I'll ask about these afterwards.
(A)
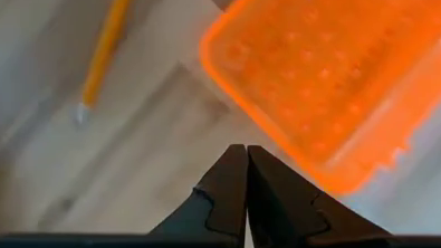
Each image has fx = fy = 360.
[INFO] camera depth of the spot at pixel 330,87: 9.3 inches
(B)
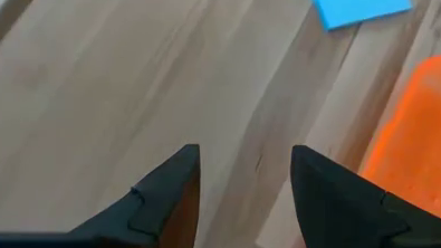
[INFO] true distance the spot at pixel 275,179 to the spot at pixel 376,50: 5.2 inches
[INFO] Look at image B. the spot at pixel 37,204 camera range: 9.7 inches
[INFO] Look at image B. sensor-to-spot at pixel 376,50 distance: 11.2 inches
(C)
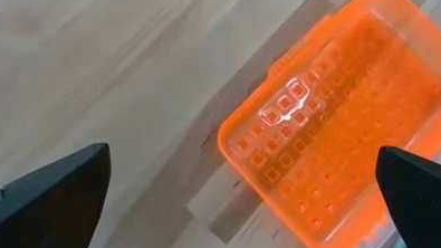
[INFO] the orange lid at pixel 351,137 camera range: 12.4 inches
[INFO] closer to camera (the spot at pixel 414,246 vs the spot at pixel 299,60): the spot at pixel 414,246
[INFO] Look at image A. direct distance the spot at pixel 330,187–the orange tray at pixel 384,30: 4.3 inches
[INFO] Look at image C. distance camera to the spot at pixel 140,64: 11.9 inches
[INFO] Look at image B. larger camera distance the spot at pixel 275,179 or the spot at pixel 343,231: the spot at pixel 275,179
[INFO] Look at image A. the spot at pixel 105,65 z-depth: 8.0 inches
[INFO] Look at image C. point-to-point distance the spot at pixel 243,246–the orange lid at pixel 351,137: 5.1 inches
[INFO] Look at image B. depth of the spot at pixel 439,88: 10.9 inches
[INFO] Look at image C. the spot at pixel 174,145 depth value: 11.6 inches
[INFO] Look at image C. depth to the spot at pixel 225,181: 11.6 inches
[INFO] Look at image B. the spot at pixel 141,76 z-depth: 10.5 inches
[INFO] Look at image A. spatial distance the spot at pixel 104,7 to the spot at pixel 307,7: 4.8 inches
